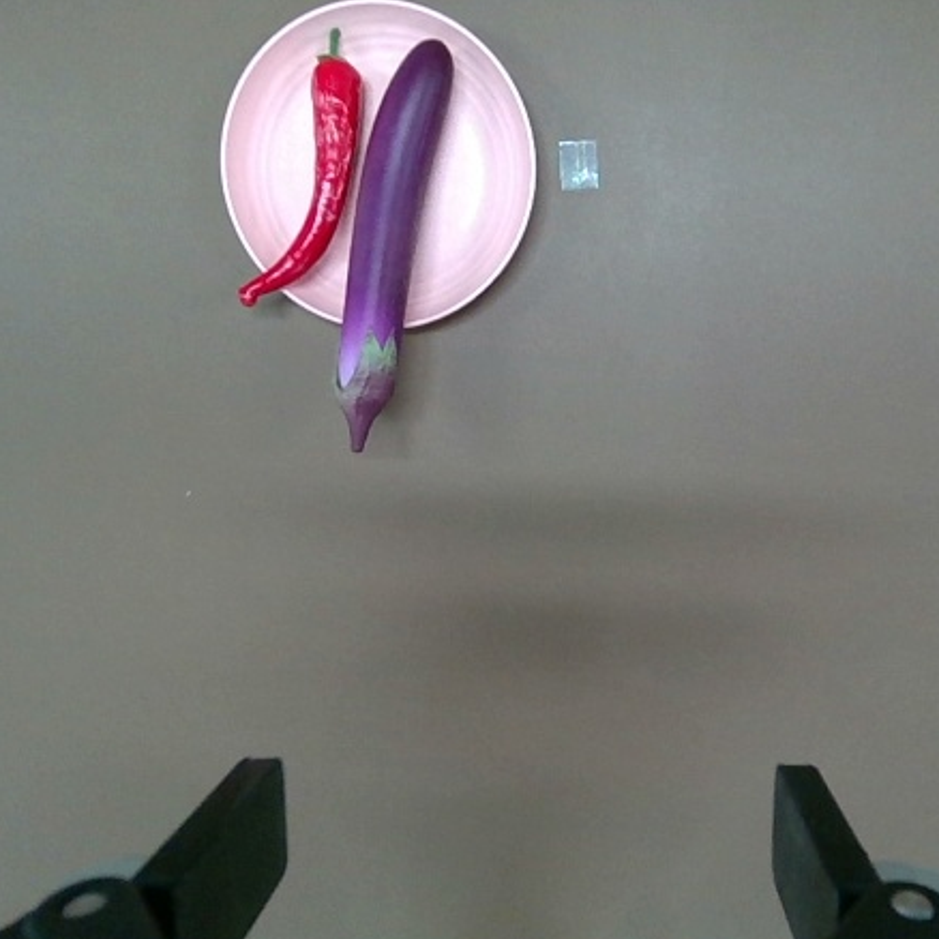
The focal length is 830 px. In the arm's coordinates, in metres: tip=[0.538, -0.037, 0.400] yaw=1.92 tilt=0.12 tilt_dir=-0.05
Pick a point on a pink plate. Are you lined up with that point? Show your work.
Pink plate: pixel (481, 194)
Spot straight below the gripper: (598, 439)
Gap right in the image ≈ -0.072 m
Gap up in the image ≈ 0.160 m
Image right, in the arm's axes = (cos(yaw), sin(yaw)) = (cos(1.92), sin(1.92)) = (-0.342, 0.940)
Image up, in the arm's axes = (-sin(yaw), cos(yaw)) = (-0.940, -0.342)
Move = gap right × image right + gap up × image up = -0.072 × (-0.342, 0.940) + 0.160 × (-0.940, -0.342) = (-0.126, -0.122) m
Target = tip + move = (0.538, -0.037) + (-0.126, -0.122) = (0.412, -0.159) m
Length of the move = √((-0.126)² + (-0.122)²) = 0.175 m
Lined up (within 0.02 m)? 0.175 ≥ 0.02, so no
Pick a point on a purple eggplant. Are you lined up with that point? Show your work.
Purple eggplant: pixel (404, 136)
Spot straight below the gripper: (598, 439)
Gap right in the image ≈ -0.111 m
Gap up in the image ≈ 0.191 m
Image right, in the arm's axes = (cos(yaw), sin(yaw)) = (cos(1.92), sin(1.92)) = (-0.342, 0.940)
Image up, in the arm's axes = (-sin(yaw), cos(yaw)) = (-0.940, -0.342)
Move = gap right × image right + gap up × image up = -0.111 × (-0.342, 0.940) + 0.191 × (-0.940, -0.342) = (-0.142, -0.170) m
Target = tip + move = (0.538, -0.037) + (-0.142, -0.170) = (0.396, -0.207) m
Length of the move = √((-0.142)² + (-0.170)²) = 0.222 m
Lined up (within 0.02 m)? 0.222 ≥ 0.02, so no
